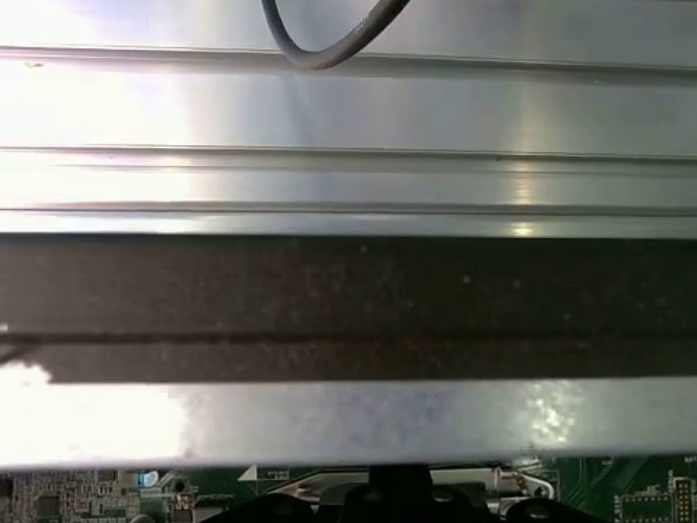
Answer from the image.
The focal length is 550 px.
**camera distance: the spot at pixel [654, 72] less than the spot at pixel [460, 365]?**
no

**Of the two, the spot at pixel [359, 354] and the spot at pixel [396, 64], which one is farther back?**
spot at pixel [396, 64]

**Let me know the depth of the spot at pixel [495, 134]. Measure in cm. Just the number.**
24.4

